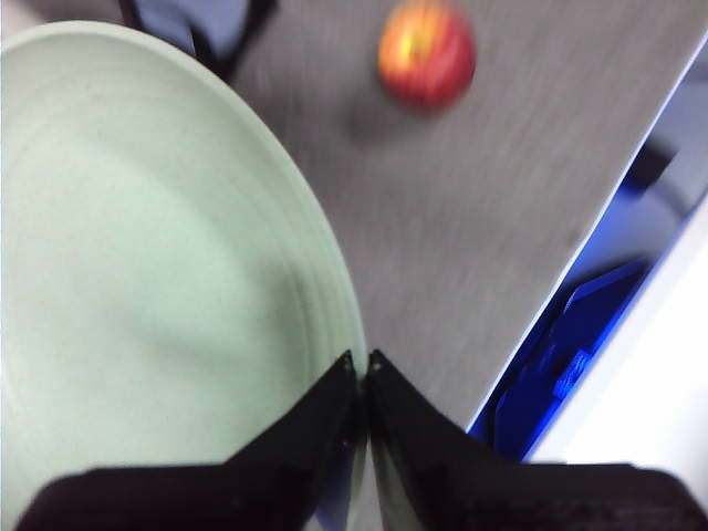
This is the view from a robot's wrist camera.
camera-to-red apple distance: 14 inches
